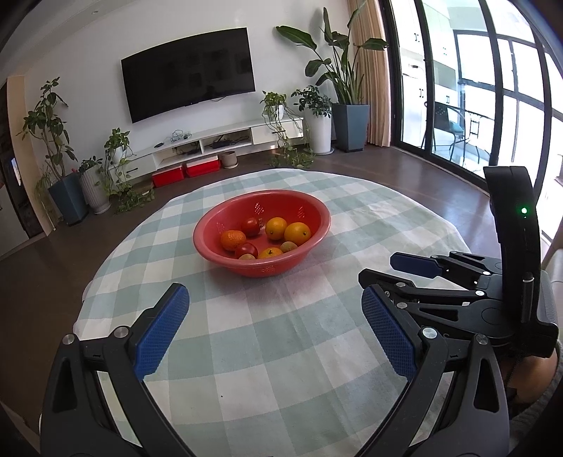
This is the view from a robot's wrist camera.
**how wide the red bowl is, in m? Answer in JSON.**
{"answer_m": 0.18}

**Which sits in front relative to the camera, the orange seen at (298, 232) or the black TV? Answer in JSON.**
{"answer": "orange"}

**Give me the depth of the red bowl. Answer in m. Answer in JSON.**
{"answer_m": 0.37}

